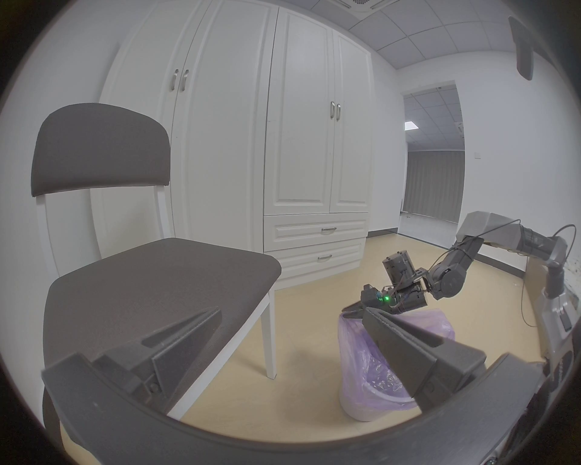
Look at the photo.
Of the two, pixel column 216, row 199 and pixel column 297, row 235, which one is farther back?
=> pixel column 297, row 235
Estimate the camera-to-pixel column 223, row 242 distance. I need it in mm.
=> 683
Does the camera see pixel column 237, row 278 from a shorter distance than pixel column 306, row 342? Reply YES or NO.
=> YES
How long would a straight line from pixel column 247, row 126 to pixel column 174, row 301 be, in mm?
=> 696
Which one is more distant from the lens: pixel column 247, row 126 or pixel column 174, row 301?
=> pixel column 247, row 126
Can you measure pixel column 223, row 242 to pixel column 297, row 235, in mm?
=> 379
